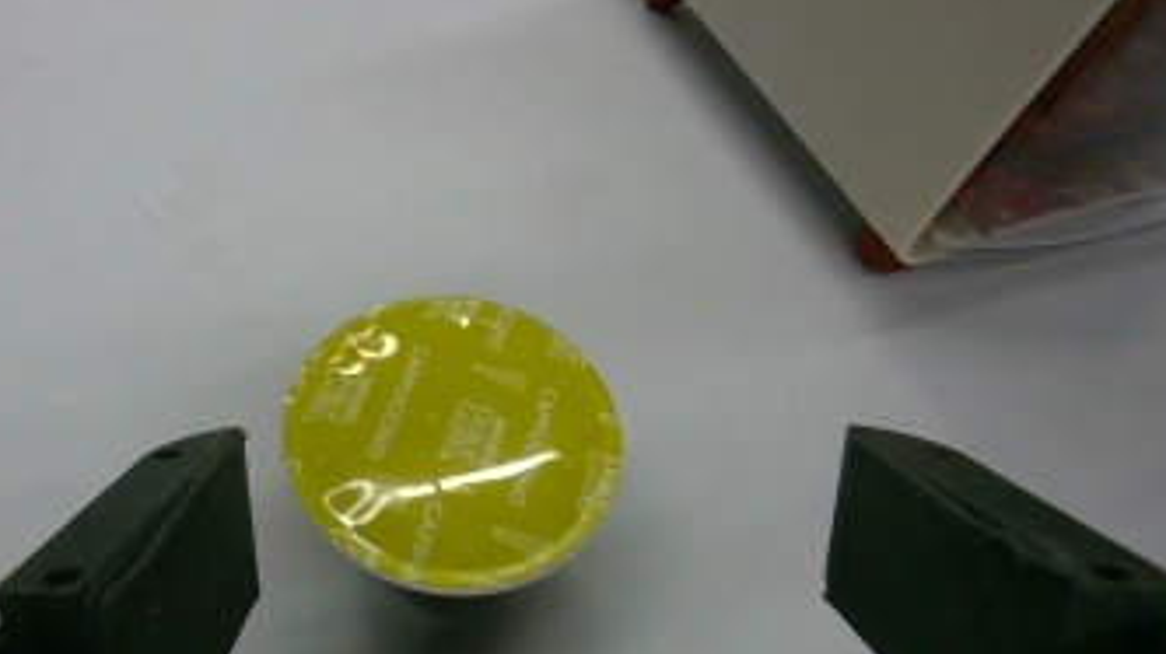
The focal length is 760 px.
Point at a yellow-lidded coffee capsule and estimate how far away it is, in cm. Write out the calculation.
Position in the image: (449, 428)
Endpoints: (285, 445), (621, 445)
Size in the image = 621 − 285 = 336 px
True size ≈ 5.2 cm
Depth = focal length × true size ÷ size in the image = 760 × 5.2 ÷ 336 = 11.8 cm
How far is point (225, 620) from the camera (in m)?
0.084
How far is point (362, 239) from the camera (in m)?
0.188
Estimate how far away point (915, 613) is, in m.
0.079
